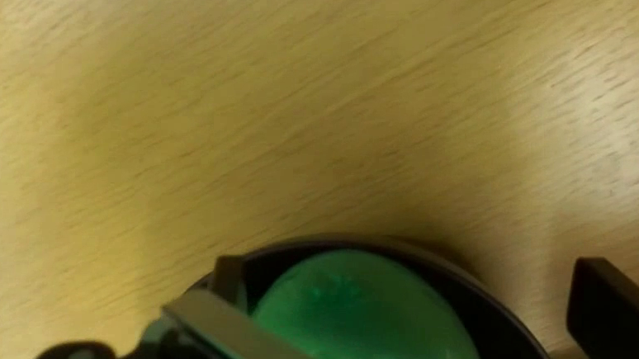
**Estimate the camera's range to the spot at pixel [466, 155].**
approximately 257 millimetres

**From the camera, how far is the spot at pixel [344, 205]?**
approximately 272 millimetres

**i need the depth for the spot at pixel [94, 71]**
approximately 281 millimetres

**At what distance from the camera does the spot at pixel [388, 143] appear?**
approximately 262 millimetres

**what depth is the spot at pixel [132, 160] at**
approximately 288 millimetres

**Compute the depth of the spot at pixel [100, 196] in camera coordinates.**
approximately 295 millimetres

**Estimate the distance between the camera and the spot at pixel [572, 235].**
approximately 257 millimetres

